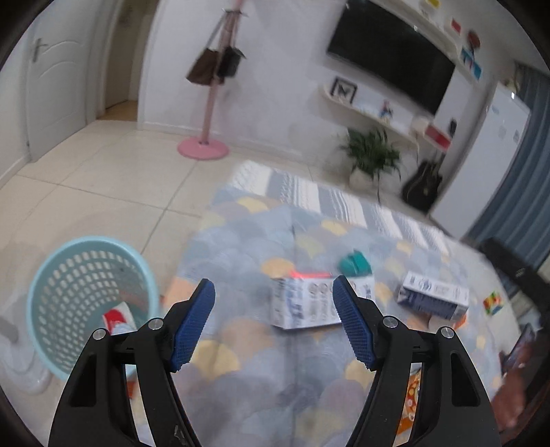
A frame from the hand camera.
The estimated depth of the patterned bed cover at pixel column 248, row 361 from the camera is 18.3 cm.
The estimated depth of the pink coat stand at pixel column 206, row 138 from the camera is 131.7 cm.
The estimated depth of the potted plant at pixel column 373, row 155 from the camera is 130.1 cm.
